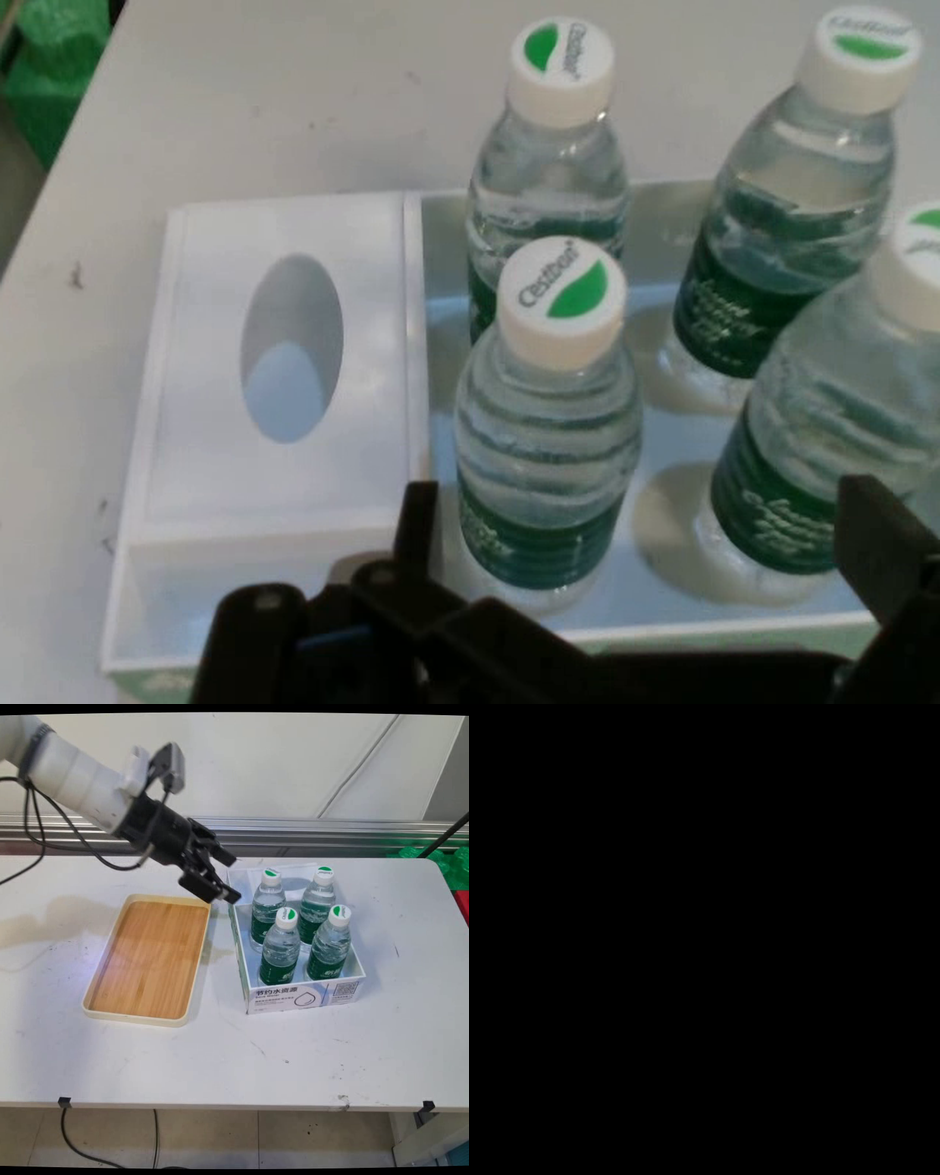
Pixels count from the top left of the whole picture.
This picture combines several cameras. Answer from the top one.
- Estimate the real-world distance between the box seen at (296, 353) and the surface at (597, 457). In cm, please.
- Approx. 20.9cm
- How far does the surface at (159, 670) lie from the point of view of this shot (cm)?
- Approx. 28.0cm
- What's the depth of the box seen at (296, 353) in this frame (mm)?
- Approx. 426mm
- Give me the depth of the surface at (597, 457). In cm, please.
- Approx. 25.8cm
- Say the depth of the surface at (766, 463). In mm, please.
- Approx. 293mm
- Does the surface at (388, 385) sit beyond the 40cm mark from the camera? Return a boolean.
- False
